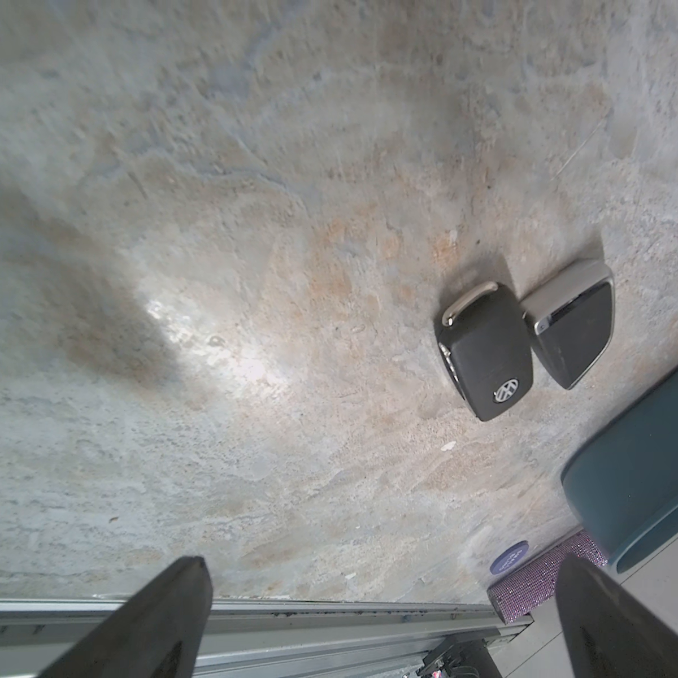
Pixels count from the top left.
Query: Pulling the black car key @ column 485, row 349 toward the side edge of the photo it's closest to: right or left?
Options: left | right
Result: right
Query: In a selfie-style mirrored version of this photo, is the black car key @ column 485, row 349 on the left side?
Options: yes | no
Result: yes
